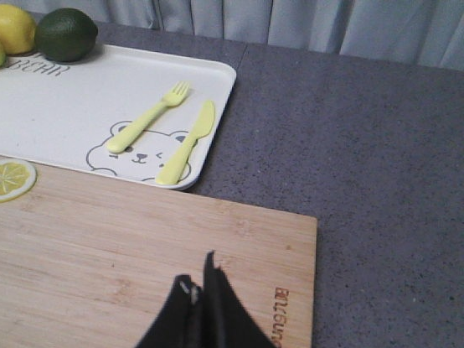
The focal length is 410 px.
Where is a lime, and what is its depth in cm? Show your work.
Location: (66, 33)
Edge pixels: (35, 35), (96, 35)
Apparent size = 96 - 35 = 61 px
True size ≈ 8.0 cm
Distance = focal length × true size / apparent size = 410 × 8.0 / 61 = 53.8 cm
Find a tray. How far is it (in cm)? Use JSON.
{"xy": [37, 109], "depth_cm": 50.7}
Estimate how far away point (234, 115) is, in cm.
51.5
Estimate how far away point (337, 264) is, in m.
0.355
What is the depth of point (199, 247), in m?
0.345
